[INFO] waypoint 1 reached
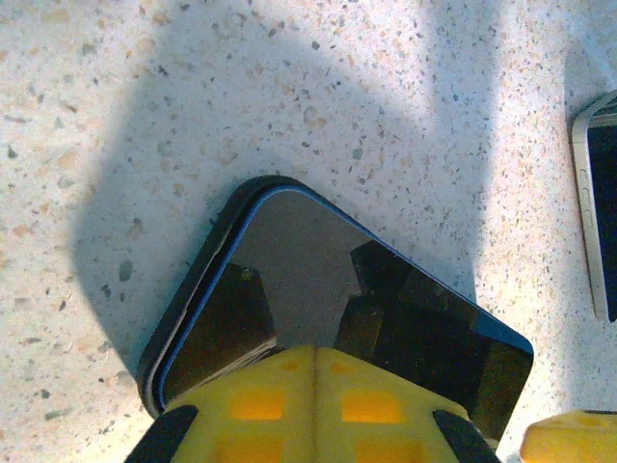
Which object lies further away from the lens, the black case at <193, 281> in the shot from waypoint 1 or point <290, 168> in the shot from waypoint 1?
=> point <290, 168> in the shot from waypoint 1
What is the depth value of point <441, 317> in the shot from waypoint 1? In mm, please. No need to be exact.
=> ~148 mm
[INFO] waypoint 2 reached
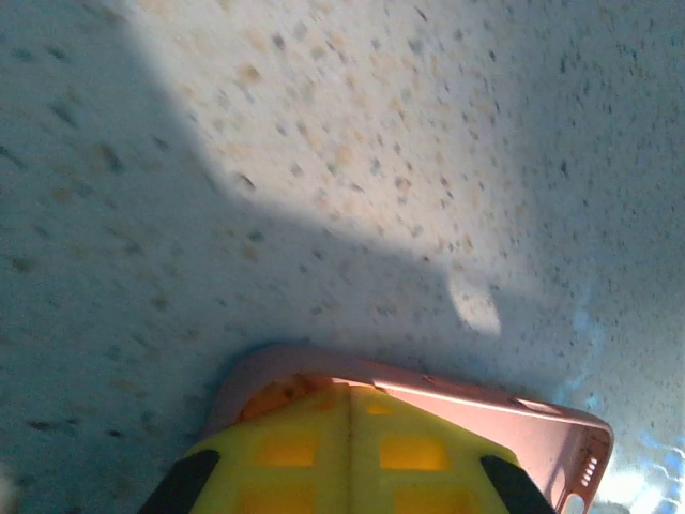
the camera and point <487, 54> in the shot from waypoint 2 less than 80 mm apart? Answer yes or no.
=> no
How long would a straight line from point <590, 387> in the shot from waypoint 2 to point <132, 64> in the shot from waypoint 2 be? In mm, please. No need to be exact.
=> ~193 mm
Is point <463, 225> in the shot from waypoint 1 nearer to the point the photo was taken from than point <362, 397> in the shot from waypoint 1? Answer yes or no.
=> no
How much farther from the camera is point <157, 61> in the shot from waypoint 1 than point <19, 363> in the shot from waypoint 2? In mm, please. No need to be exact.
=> 36 mm
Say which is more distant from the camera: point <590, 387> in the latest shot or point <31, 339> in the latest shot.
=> point <590, 387> in the latest shot
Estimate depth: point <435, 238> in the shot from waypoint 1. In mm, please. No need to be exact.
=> ~162 mm
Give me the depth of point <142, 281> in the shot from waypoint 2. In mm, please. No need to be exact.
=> ~71 mm
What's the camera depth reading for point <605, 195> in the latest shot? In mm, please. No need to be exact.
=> ~156 mm
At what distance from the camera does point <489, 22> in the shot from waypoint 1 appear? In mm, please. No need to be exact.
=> ~175 mm
